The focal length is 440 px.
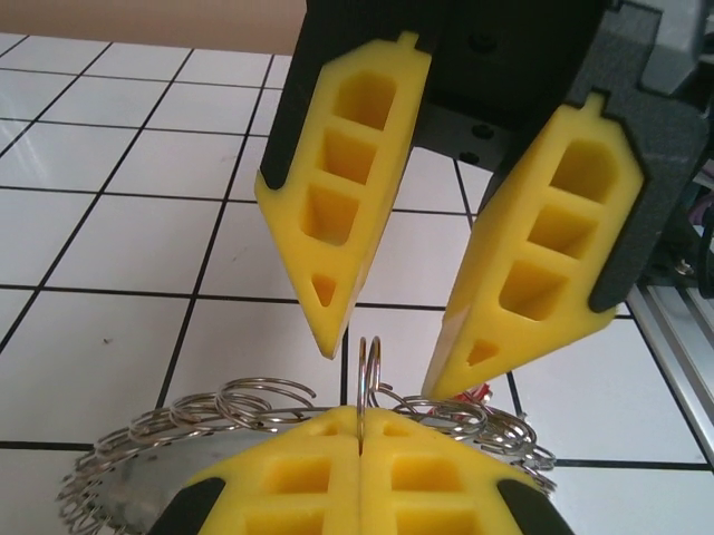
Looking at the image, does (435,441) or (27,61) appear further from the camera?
(27,61)

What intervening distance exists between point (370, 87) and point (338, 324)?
0.158 feet

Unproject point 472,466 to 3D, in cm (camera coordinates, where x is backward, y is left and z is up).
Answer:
(-6.7, -1.8, -3.0)

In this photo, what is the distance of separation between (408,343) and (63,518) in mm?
194

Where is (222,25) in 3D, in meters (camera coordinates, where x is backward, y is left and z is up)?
(-0.574, 0.174, 0.322)

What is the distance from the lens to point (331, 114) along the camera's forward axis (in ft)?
0.28

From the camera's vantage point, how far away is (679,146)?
0.08 m

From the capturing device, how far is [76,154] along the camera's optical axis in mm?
384

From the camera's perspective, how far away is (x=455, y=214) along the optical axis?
1.193 feet

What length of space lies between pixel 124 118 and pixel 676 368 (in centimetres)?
50.2

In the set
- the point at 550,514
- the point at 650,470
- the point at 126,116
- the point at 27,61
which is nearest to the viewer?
the point at 550,514

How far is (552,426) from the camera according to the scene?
0.804 ft

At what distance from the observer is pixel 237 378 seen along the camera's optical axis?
25.1 cm

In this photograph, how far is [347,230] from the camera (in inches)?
3.81

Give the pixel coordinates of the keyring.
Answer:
(254, 399)

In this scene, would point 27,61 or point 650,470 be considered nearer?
point 650,470

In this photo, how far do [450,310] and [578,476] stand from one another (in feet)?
0.59

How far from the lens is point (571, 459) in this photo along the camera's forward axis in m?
0.23

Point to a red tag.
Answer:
[482, 394]
